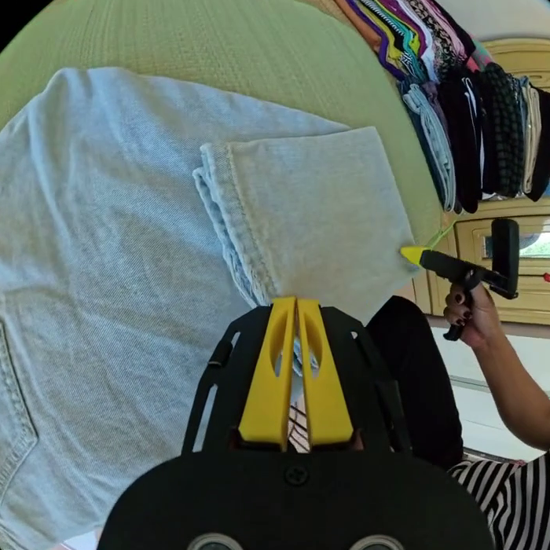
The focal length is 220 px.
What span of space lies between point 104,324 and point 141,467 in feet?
0.402

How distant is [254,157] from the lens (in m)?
0.216

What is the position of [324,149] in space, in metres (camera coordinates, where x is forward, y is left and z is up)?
(0.271, -0.062, 0.171)

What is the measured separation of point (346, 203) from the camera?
281 mm

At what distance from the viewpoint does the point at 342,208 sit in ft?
0.905

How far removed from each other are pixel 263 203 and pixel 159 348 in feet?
0.529

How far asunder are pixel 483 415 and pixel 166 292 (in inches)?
106.13

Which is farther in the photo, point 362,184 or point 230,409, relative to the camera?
point 362,184

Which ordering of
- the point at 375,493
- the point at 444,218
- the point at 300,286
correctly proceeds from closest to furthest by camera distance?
the point at 375,493, the point at 300,286, the point at 444,218

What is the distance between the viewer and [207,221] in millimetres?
189

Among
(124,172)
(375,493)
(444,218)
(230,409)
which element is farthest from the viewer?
(444,218)

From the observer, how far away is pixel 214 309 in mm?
183

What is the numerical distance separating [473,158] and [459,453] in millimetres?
780

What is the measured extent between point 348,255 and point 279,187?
120mm

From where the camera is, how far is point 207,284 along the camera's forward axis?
0.601 ft

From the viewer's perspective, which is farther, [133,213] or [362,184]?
[362,184]

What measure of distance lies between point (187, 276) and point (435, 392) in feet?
1.403

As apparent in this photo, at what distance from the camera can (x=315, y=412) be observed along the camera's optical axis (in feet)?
0.202

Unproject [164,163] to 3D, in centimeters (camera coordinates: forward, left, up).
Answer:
(17.1, 9.7, 9.9)

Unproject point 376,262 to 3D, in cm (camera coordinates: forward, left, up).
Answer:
(30.2, -14.8, 2.2)

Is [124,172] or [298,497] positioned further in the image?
[124,172]

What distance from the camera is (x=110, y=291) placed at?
0.144 metres

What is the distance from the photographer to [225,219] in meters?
0.194
